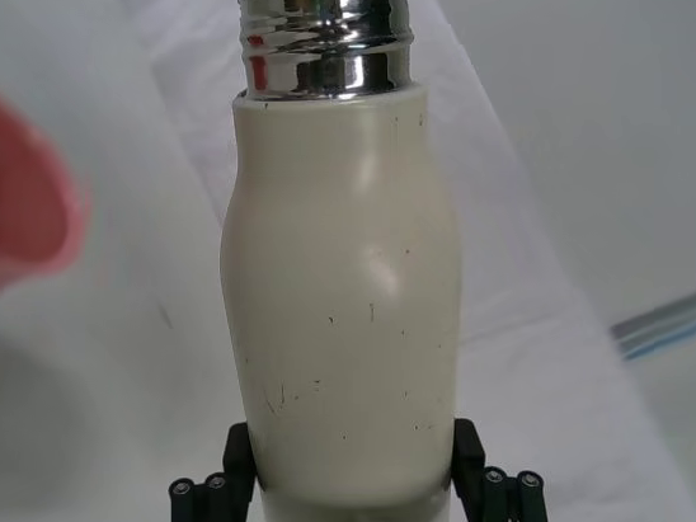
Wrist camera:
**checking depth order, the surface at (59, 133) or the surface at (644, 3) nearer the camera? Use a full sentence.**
The nearer to the camera, of the surface at (59, 133) and the surface at (644, 3), is the surface at (59, 133).

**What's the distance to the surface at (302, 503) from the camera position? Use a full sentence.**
The distance between the lens and the surface at (302, 503) is 14.2 cm.

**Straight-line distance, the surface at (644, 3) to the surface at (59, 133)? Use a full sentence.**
The distance of the surface at (644, 3) from the surface at (59, 133) is about 68.2 cm.

